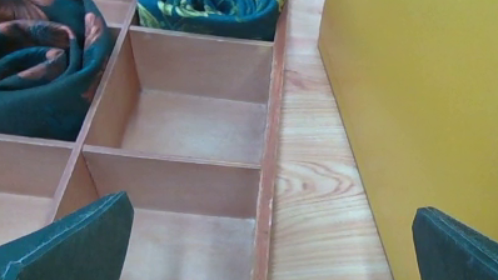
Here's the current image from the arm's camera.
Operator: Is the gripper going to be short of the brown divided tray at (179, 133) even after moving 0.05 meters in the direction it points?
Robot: yes
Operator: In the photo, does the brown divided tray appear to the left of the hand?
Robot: yes
